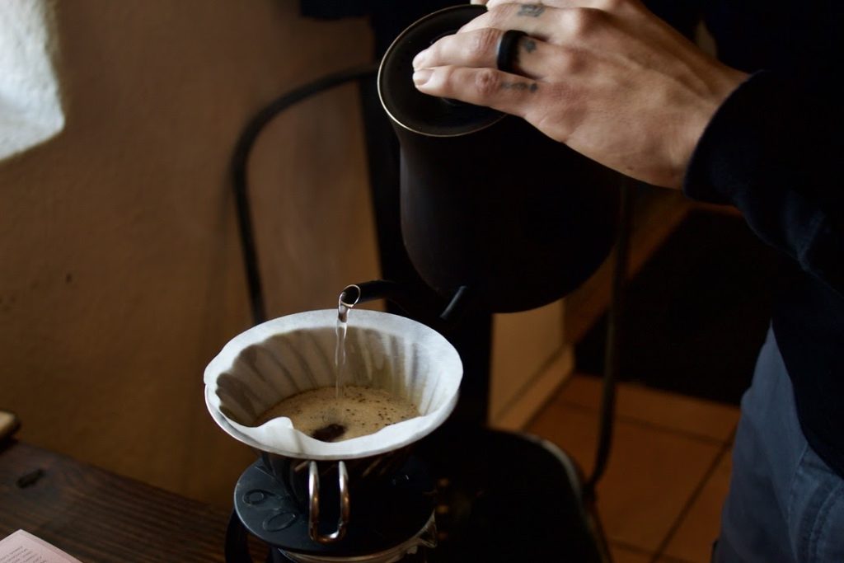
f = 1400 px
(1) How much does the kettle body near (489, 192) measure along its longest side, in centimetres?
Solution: Around 15.1cm, longest side.
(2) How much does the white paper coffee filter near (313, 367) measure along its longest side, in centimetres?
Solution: Around 12.3cm, longest side.
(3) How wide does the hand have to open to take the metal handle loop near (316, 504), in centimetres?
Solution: 1.7cm, roughly.
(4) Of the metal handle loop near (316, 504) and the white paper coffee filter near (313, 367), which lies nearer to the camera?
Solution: Looks like the metal handle loop.
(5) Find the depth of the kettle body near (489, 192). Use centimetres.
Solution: Roughly 68.8cm.
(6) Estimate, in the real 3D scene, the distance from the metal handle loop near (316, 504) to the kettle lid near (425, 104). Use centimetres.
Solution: Approximately 21.0cm.
